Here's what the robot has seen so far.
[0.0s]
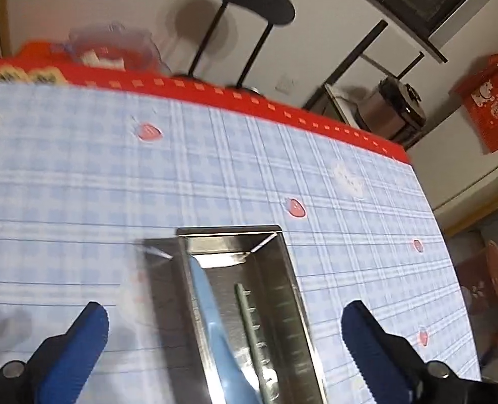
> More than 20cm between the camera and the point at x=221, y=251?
Yes
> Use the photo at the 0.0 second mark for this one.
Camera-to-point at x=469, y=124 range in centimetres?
142.8cm
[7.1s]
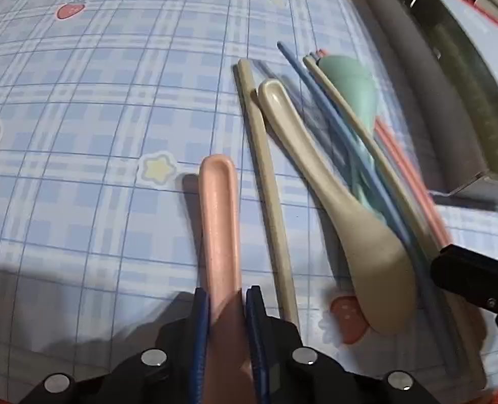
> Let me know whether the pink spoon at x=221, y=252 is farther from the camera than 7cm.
Yes
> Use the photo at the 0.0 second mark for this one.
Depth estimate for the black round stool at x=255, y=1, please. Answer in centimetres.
78.4cm
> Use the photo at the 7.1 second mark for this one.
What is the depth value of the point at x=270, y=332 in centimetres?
8.7cm
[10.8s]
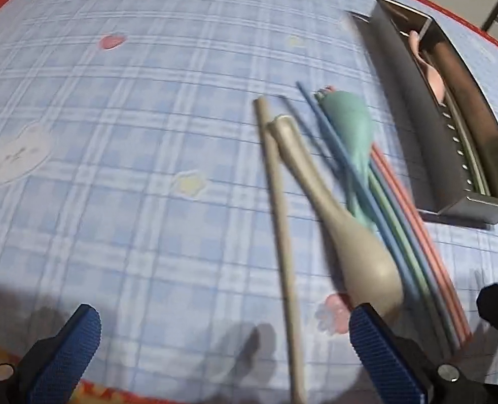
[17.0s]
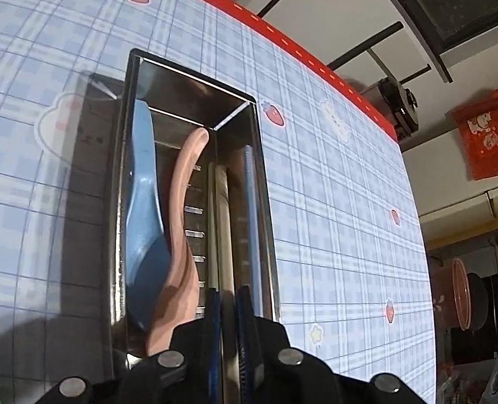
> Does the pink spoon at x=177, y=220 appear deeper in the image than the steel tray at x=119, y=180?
Yes
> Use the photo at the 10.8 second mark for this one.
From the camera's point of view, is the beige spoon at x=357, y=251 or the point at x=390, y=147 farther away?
The point at x=390, y=147
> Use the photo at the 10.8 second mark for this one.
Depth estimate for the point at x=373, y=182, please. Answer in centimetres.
20.4cm
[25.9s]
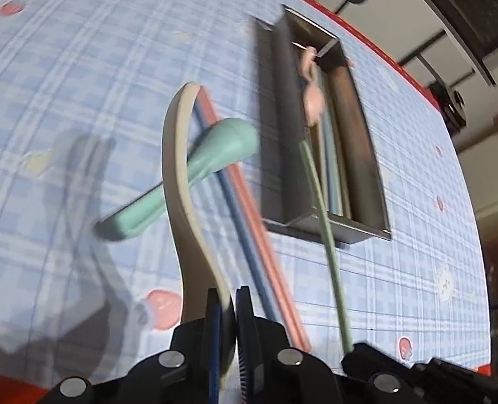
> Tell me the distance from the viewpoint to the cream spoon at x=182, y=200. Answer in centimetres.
12.0cm
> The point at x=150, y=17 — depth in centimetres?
25.8cm
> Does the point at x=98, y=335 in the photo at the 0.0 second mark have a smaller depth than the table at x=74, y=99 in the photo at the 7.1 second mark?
Yes
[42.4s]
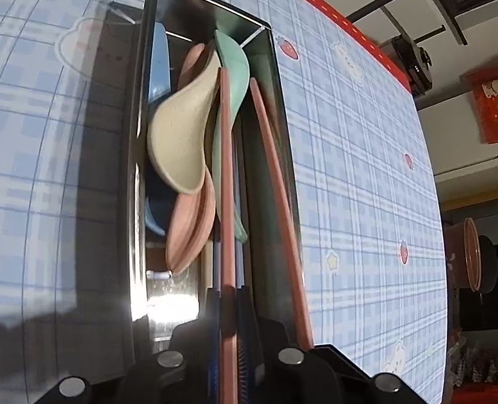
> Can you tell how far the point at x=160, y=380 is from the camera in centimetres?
6.5cm
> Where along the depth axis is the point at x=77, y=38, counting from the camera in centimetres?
15.0cm
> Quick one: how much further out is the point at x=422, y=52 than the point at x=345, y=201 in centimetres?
77.9cm
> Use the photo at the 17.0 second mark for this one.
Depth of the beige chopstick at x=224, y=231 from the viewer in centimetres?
19.9cm
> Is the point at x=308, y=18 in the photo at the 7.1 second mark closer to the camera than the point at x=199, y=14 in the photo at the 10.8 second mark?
Yes
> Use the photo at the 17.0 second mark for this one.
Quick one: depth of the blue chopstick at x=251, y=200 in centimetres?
18.9cm
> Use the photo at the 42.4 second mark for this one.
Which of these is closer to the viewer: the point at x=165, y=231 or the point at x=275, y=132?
The point at x=165, y=231
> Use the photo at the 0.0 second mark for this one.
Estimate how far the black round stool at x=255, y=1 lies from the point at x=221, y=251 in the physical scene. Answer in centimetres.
82.1cm
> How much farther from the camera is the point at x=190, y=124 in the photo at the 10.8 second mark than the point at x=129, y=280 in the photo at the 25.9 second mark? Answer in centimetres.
4.4cm
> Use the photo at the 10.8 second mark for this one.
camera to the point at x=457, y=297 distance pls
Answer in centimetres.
17.3cm
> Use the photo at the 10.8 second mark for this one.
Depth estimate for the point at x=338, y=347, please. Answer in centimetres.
15.5cm
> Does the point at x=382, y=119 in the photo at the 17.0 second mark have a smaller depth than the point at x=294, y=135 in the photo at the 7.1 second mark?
No
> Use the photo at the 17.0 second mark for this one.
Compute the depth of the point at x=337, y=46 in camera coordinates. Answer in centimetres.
123.2cm
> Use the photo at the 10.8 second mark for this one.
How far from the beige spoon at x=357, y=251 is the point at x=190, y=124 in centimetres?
13.5cm
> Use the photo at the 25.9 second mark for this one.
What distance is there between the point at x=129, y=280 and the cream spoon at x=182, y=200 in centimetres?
7.5cm
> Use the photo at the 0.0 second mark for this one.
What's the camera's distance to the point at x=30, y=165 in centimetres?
21.9cm
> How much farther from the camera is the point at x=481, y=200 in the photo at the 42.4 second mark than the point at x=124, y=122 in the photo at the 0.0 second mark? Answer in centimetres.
134.0cm
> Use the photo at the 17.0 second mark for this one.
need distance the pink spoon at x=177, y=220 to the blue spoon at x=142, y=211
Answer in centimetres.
2.1cm
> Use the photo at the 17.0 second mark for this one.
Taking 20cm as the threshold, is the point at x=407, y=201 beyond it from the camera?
Yes
